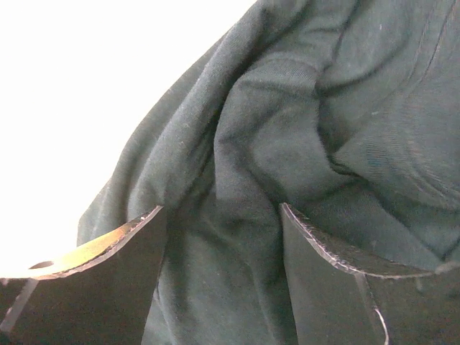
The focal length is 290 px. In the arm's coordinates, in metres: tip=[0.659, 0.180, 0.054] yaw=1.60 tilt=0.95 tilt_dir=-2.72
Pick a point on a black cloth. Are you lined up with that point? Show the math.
Black cloth: at (320, 108)
Where the gripper would land, going straight down: (221, 211)
Error right in the image ≈ 0.050 m
Error up in the image ≈ 0.049 m
Image right, in the arm's axes = (cos(yaw), sin(yaw)) = (cos(1.60), sin(1.60)) = (-0.029, 1.000)
Image up, in the arm's axes = (-sin(yaw), cos(yaw)) = (-1.000, -0.029)
Move = error right × image right + error up × image up = 0.050 × (-0.029, 1.000) + 0.049 × (-1.000, -0.029) = (-0.050, 0.049) m
Target = tip + move = (0.659, 0.180) + (-0.050, 0.049) = (0.609, 0.229) m
Length of the move = √((-0.050)² + 0.049²) = 0.070 m
Lined up (within 0.02 m)? 0.070 ≥ 0.02, so no
